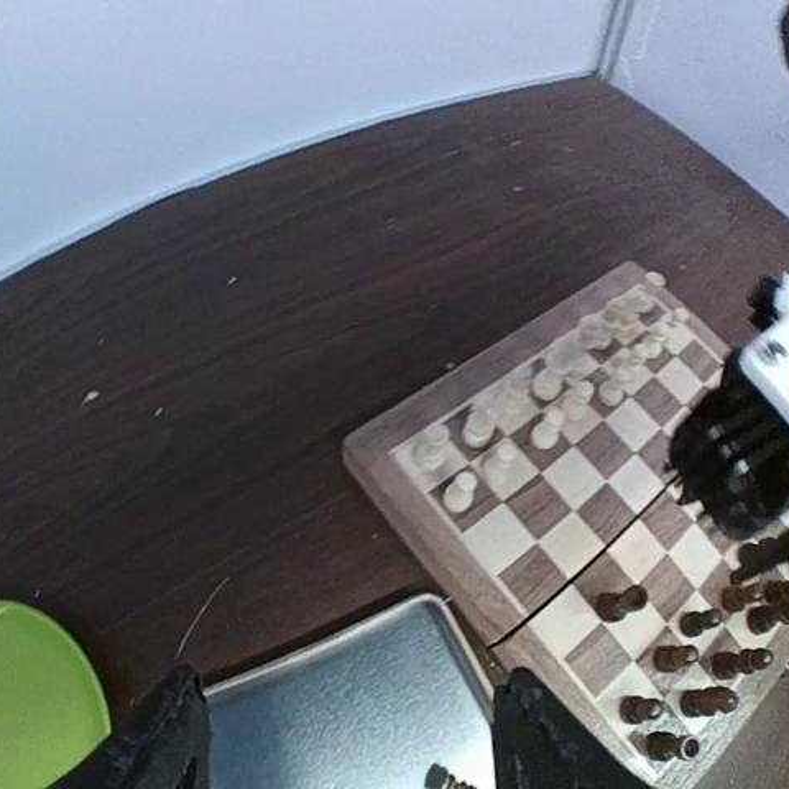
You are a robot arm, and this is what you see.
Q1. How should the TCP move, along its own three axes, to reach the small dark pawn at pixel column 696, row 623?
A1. right by 18.9 centimeters, down by 12.2 centimeters and forward by 11.6 centimeters

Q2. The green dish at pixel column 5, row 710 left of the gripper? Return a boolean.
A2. true

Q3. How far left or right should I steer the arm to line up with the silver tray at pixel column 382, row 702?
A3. right by 1.6 centimeters

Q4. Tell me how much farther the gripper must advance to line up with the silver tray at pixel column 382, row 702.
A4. 11.5 centimeters

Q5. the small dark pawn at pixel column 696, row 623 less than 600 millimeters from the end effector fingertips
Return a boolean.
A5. true

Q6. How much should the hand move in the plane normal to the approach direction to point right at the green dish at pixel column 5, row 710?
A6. left by 20.2 centimeters and down by 17.7 centimeters

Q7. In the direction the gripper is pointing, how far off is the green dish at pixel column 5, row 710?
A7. 9.0 centimeters

